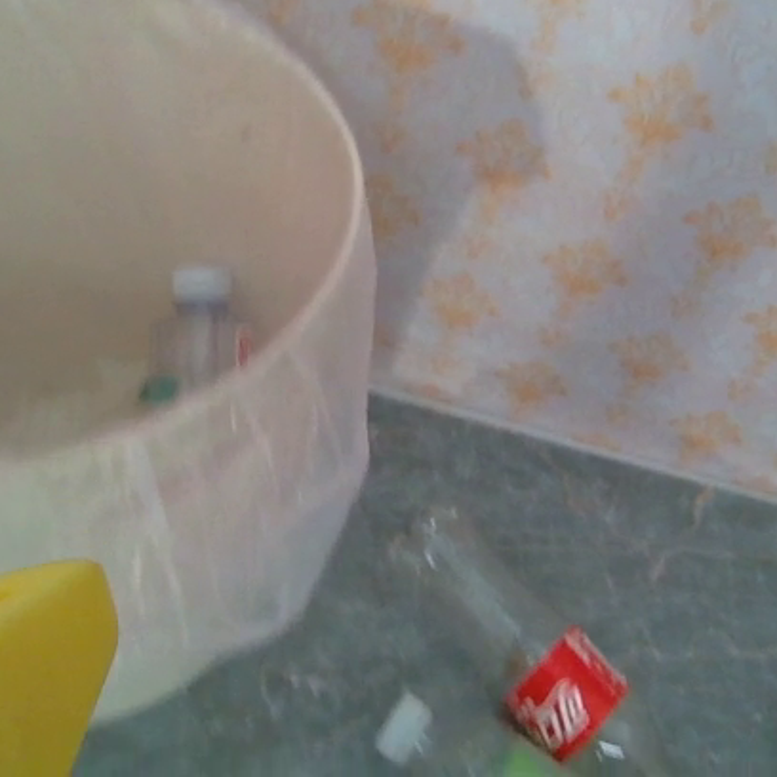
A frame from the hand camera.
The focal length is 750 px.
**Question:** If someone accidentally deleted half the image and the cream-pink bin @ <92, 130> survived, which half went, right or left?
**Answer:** Right

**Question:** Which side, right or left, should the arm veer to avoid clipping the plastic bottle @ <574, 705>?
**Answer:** Left

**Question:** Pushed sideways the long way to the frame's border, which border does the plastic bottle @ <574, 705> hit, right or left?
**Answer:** Left

